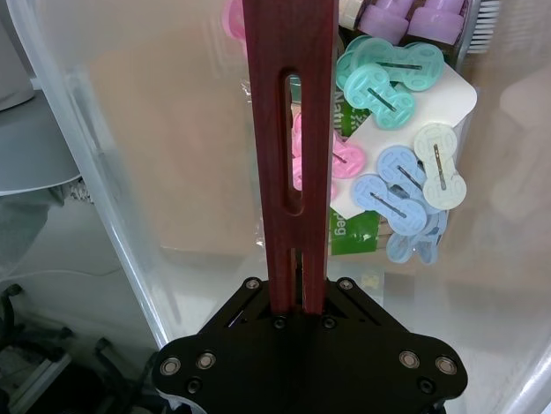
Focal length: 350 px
Input: Need the closer of the point at (363, 316) and the point at (108, 314) to the camera. Answer in a sentence.
Output: In this photo, of the point at (363, 316) and the point at (108, 314), the one closer to the camera is the point at (363, 316).
Input: Tell me the distance from the camera to the point at (541, 153). Answer in a sentence.
Output: The point at (541, 153) appears at a camera distance of 21.8 cm.
Input: What's the depth to the point at (309, 304)? Answer in a sentence.
Output: The distance from the camera to the point at (309, 304) is 12.9 cm.
Input: What's the camera depth reading for the point at (527, 284)? Answer in a sentence.
Output: The camera is separated from the point at (527, 284) by 29.0 cm.
Input: What distance separates the point at (108, 314) from the point at (309, 304)? Answer in a sentence.
Output: The point at (108, 314) and the point at (309, 304) are 189.3 cm apart.
Input: What's the z-distance of the point at (456, 275) from the camera? Answer in a sentence.
Output: From the viewpoint of this photo, the point at (456, 275) is 31.0 cm away.
